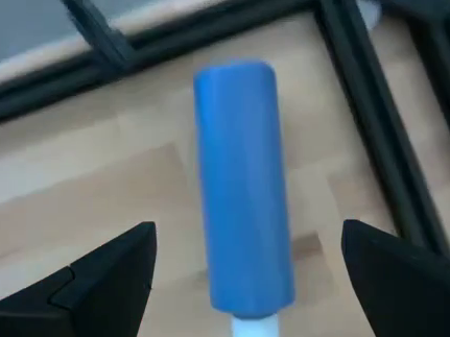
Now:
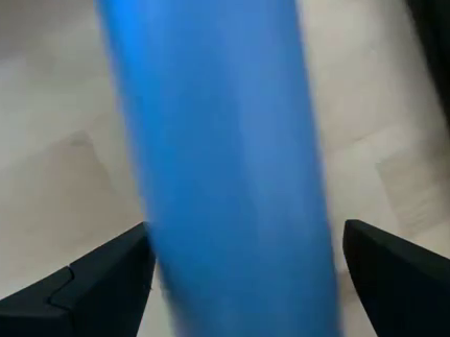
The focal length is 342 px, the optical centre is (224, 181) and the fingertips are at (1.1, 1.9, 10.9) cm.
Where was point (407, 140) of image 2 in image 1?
[345, 162]
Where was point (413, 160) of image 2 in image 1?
[349, 175]
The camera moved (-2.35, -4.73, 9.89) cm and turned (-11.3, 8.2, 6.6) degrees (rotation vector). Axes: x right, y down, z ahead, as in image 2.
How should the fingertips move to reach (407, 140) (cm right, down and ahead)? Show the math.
Match in image 1: (345, 162)
Lens distortion: small
Corrected for the turn = (345, 162) rotated by (11.3, -8.2, -6.6) degrees = (289, 84)
Parallax in x = 289 - 407 = -118 px
Pixels from centre = 289 - 224 = 65 px
Depth = (focal length * move right - pixels from centre * move ahead) / parallax = (342 * (-2.35) - 65 * 9.89) / (-118) = (-803.7 - 642.85) / (-118) = -1446.55 / (-118) = 12.3 cm
Right of the camera = (x - centre x) * depth / focal length = (407 - 224) * 12.3 / 342 = 6.6 cm
Down from the camera = (y - centre y) * depth / focal length = (140 - 181) * 12.3 / 342 = -1.5 cm
Offset = (right, down, depth) - fingertips = (6.6, -1.5, 12.3) - (1.1, 1.9, 10.9) = (5.5, -3.4, 1.4) cm
If I closed now, would that point be between the fingertips? no
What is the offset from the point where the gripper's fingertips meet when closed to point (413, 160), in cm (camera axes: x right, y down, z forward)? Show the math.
Match in image 1: (349, 175)
Lens distortion: small
Corrected for the turn = (349, 175) rotated by (11.3, -8.2, -6.6) degrees = (293, 97)
Parallax in x = 293 - 413 = -120 px
Pixels from centre = 293 - 224 = 69 px
Depth = (focal length * move right - pixels from centre * move ahead) / parallax = (342 * (-2.35) - 69 * 9.89) / (-120) = (-803.7 - 682.41) / (-120) = -1486.11 / (-120) = 12.4 cm
Right of the camera = (x - centre x) * depth / focal length = (413 - 224) * 12.4 / 342 = 6.9 cm
Down from the camera = (y - centre y) * depth / focal length = (160 - 181) * 12.4 / 342 = -0.8 cm
Offset = (right, down, depth) - fingertips = (6.9, -0.8, 12.4) - (1.1, 1.9, 10.9) = (5.8, -2.7, 1.5) cm
If I closed now, would that point be between the fingertips? no
